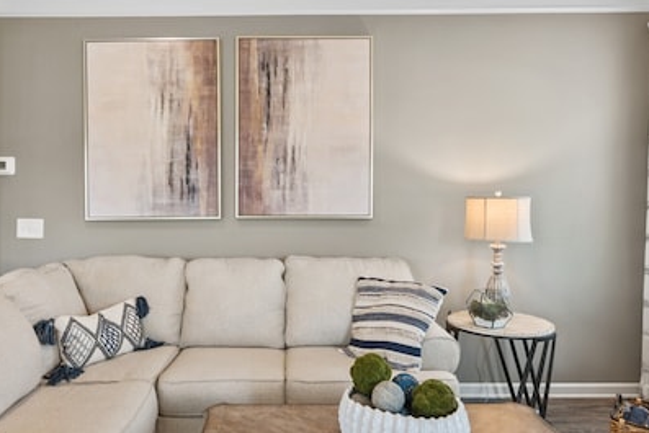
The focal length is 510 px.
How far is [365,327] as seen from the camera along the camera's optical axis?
2844 mm

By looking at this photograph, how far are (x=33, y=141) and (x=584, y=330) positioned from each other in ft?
12.7

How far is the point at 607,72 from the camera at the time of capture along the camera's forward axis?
11.4 feet

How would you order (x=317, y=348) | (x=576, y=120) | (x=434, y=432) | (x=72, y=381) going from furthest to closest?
1. (x=576, y=120)
2. (x=317, y=348)
3. (x=72, y=381)
4. (x=434, y=432)

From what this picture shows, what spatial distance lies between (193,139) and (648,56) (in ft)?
9.88

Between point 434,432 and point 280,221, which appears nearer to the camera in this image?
point 434,432

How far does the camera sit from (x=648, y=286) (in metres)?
3.38

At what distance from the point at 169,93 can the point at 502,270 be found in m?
2.38

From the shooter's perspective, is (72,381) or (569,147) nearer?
(72,381)

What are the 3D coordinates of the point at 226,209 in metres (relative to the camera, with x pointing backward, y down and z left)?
(-3.34, -0.05, 0.66)

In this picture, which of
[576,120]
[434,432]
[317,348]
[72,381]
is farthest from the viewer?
[576,120]

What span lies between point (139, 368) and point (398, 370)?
4.22 ft

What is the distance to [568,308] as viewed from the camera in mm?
3532

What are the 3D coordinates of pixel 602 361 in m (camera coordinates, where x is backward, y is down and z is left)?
(-3.57, 0.94, -1.80)

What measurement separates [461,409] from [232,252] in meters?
2.01

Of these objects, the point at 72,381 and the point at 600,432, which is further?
the point at 600,432

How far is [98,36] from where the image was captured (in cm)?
321

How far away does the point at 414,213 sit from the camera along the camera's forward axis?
135 inches

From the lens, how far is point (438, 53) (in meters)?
3.38

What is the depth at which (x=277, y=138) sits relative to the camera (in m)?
3.28

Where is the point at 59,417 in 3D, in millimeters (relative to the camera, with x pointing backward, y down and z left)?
(-1923, 774, 1028)

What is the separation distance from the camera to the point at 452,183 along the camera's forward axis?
3435 millimetres

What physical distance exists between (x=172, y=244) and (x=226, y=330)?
0.76 m
